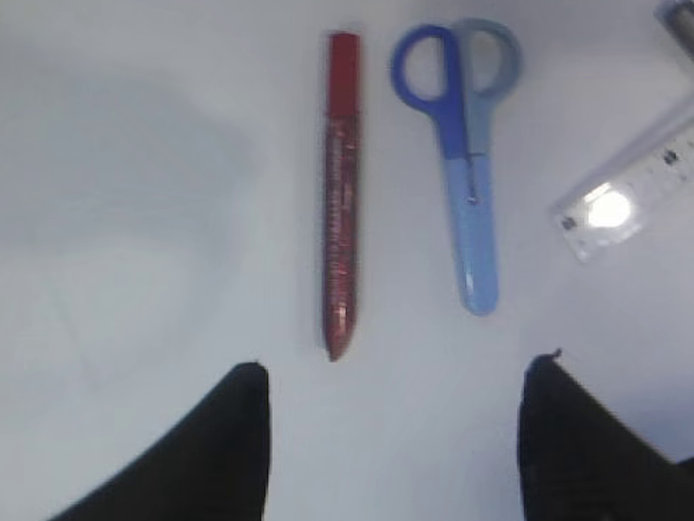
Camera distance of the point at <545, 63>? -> 28.4 cm.
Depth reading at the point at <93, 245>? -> 27.8 cm.
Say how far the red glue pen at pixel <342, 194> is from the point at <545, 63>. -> 10.3 cm.
